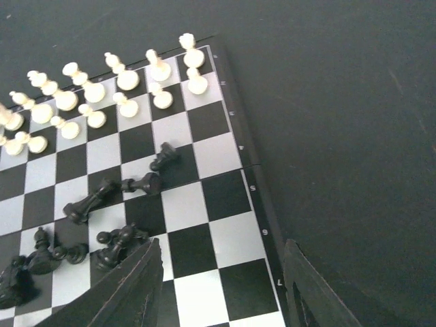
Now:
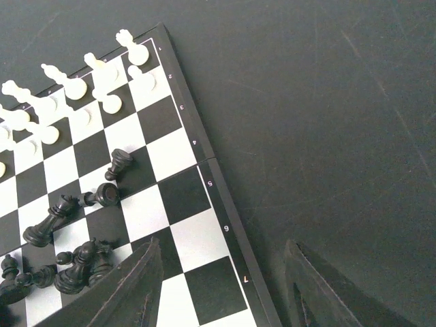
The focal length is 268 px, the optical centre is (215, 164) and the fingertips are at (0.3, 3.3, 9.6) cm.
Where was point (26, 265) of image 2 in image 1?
[56, 240]
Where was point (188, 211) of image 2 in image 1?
[228, 211]
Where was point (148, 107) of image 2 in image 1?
[199, 108]
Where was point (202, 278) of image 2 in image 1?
[236, 276]
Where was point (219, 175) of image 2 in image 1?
[262, 181]
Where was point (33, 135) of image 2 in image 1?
[79, 117]
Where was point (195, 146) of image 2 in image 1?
[241, 151]
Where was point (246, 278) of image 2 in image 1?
[279, 281]
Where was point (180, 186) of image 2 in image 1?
[223, 186]
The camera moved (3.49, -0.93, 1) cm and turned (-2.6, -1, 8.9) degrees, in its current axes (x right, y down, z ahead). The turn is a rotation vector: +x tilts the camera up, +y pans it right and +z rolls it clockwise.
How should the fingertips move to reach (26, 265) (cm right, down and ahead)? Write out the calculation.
Same point in image 1: (56, 240)
Lens distortion: small
With the camera's turn undone = (56, 240) rotated by (2.6, 1, -8.9) degrees = (77, 249)
Disparity in x = 77 − 26 = 51 px
Pixels from centre = 77 − 215 = -138 px
Depth = (focal length × move right − pixels from centre × move ahead) / disparity = (268 × 3.49 − (-138) × 1) / 51 = (935.32 − (-138)) / 51 = 1073.32 / 51 = 21.0 cm
Right of the camera ≈ -15.1 cm
Down from the camera ≈ 8.1 cm
Offset = (right, down, depth) − fingertips = (-15.1, 8.1, 21.0) − (0.3, 3.3, 9.6) = (-15.4, 4.8, 11.4) cm
Between the fingers? no
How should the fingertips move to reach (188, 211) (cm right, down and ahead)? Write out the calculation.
Same point in image 1: (228, 211)
Lens distortion: small
With the camera's turn undone = (228, 211) rotated by (2.6, 1, -8.9) degrees = (239, 196)
Disparity in x = 239 − 188 = 51 px
Pixels from centre = 239 − 215 = 24 px
Depth = (focal length × move right − pixels from centre × move ahead) / disparity = (268 × 3.49 − 24 × 1) / 51 = (935.32 − 24) / 51 = 911.32 / 51 = 17.9 cm
Right of the camera = (x − centre x) × depth / focal length = (188 − 215) × 17.9 / 268 = -1.8 cm
Down from the camera = (y − centre y) × depth / focal length = (211 − 164) × 17.9 / 268 = 3.1 cm
Offset = (right, down, depth) − fingertips = (-1.8, 3.1, 17.9) − (0.3, 3.3, 9.6) = (-2.1, -0.2, 8.3) cm
Between the fingers? no
